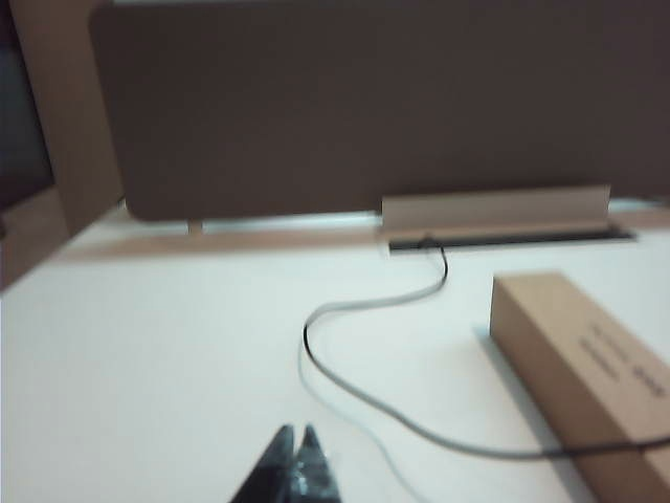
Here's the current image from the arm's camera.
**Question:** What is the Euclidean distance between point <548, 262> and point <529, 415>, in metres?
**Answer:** 0.334

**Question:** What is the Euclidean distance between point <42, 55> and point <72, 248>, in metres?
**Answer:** 2.477

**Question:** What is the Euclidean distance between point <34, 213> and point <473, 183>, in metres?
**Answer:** 3.842

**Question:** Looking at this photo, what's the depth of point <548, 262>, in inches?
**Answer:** 26.1

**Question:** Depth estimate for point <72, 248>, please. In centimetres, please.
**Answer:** 79.0

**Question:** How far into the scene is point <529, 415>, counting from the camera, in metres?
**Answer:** 0.381

